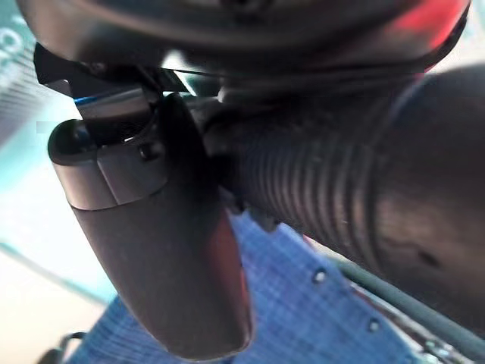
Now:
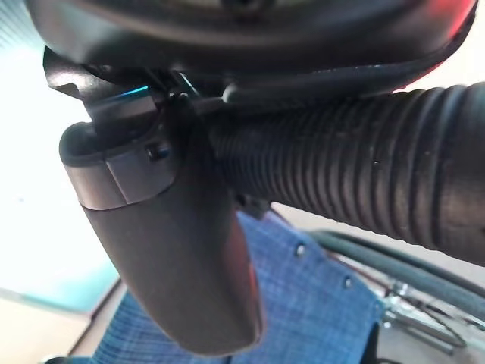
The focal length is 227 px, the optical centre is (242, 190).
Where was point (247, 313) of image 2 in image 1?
on the gripper
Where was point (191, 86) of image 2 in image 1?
on the gripper
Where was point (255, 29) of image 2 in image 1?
on the gripper
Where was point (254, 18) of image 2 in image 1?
on the gripper
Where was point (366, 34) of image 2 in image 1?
on the gripper
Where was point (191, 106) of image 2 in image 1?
on the gripper
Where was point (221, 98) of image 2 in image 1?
on the gripper
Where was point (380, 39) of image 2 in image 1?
on the gripper
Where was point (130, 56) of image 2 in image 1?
on the gripper
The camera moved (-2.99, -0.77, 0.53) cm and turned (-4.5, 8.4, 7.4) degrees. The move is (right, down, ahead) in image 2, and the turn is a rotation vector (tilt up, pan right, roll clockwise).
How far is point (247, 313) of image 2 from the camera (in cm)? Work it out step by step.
Same point in image 1: it moves with the camera, so can't triangulate
Depth ~ 8.8 cm
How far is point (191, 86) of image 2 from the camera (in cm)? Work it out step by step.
Same point in image 1: it moves with the camera, so can't triangulate
Depth ~ 5.9 cm
